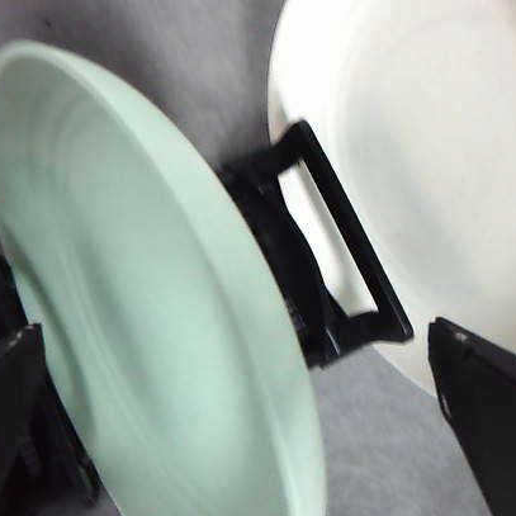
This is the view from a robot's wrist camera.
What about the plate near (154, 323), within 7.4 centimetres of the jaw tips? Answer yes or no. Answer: No
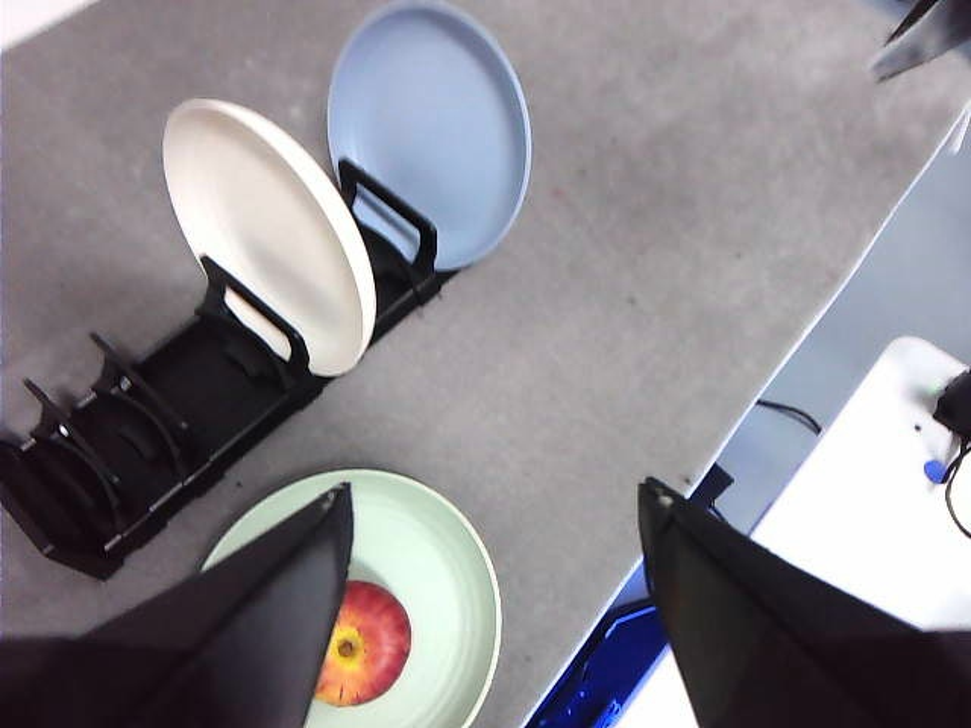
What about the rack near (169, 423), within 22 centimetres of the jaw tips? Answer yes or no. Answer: No
